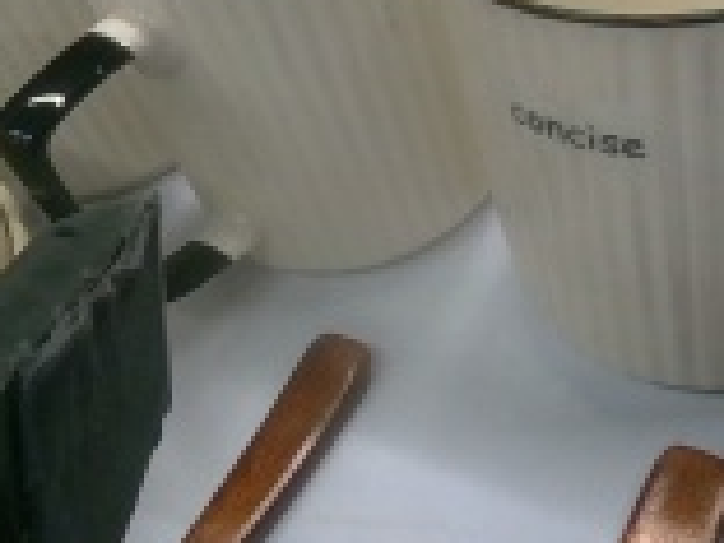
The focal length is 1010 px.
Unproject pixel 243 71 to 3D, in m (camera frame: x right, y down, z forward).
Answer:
(-0.023, -0.040, 0.198)

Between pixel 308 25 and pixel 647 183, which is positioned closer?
pixel 647 183

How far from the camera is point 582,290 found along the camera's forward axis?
0.622ft

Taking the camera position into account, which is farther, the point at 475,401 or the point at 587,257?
the point at 475,401

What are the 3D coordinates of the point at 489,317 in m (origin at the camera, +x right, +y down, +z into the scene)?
(0.029, 0.010, 0.231)

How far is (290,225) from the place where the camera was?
0.764 feet

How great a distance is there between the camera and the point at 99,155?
0.28 metres

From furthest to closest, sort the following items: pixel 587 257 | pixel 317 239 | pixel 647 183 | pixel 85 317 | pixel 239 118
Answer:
pixel 317 239
pixel 239 118
pixel 587 257
pixel 647 183
pixel 85 317

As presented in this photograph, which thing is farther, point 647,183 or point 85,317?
point 647,183

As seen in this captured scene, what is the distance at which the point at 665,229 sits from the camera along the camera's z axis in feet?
0.54

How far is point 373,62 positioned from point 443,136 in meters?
0.03

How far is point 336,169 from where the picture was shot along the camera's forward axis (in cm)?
21.9

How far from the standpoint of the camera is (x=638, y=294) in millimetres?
181

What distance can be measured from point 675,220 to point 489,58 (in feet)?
0.13

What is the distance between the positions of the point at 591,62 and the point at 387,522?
4.11 inches

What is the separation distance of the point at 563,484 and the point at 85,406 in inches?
5.40

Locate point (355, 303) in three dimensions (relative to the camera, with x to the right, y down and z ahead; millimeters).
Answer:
(-1, 7, 244)

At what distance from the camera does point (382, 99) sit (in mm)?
209

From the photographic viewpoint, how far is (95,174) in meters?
0.29

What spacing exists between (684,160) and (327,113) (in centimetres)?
8.1

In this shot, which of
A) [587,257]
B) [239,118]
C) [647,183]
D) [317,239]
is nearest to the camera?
[647,183]

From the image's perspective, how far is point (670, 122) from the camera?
0.481 feet

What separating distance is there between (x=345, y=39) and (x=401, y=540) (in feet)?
0.32
